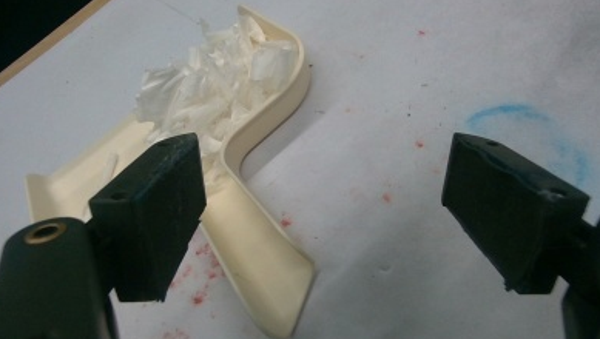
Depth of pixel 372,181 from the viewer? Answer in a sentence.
The depth of pixel 372,181 is 14.6 centimetres.
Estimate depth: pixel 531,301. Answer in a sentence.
Looking through the camera, pixel 531,301 is about 10.6 centimetres away.
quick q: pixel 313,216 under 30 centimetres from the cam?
yes
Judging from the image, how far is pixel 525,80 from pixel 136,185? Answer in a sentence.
The direct distance between pixel 525,80 and pixel 136,185 works out to 15.9 centimetres.
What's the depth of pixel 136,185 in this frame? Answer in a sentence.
Measured from the camera, pixel 136,185 is 7.6 centimetres away.
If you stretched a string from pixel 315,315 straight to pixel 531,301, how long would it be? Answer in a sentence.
The distance of pixel 315,315 from pixel 531,301 is about 7.4 centimetres.
